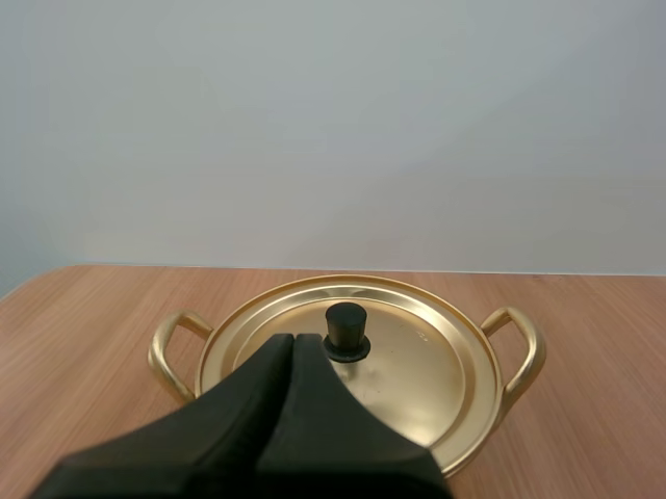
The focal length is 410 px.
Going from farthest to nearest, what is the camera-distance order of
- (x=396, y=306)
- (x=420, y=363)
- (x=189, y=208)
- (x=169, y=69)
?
(x=189, y=208), (x=169, y=69), (x=396, y=306), (x=420, y=363)

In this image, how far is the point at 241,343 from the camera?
0.255m

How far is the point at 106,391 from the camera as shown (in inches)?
11.68

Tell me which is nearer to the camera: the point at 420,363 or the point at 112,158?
the point at 420,363

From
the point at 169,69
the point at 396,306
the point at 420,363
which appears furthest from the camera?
the point at 169,69

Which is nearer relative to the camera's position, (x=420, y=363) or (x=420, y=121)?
(x=420, y=363)

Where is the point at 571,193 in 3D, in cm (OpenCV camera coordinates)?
(23.0, -5.5, 40.0)

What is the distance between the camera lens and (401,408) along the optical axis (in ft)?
0.655

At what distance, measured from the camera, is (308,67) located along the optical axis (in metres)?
0.352

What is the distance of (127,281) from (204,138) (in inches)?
6.94

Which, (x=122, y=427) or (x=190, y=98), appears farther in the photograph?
(x=190, y=98)

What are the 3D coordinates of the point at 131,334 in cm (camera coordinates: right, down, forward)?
(-18.3, 7.5, 35.3)

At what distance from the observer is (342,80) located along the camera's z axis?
357 mm

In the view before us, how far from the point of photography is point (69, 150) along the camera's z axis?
396 millimetres

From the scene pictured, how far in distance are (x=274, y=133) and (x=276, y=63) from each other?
0.200ft

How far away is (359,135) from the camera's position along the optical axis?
0.379 meters

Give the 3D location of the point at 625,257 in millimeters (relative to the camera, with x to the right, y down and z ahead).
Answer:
(306, 9, 430)

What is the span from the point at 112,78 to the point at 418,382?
1.195 ft

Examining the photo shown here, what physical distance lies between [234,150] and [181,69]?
8.2cm

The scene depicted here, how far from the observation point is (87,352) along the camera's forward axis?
332mm

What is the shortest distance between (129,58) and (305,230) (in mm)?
224

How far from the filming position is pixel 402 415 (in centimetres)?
19.6

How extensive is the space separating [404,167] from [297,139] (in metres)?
0.106
